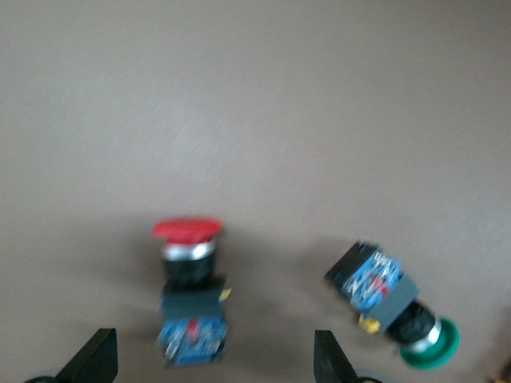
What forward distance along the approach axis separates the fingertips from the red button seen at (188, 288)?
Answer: Roughly 0.9 inches
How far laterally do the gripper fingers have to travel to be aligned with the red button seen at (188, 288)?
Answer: 0.7 inches left
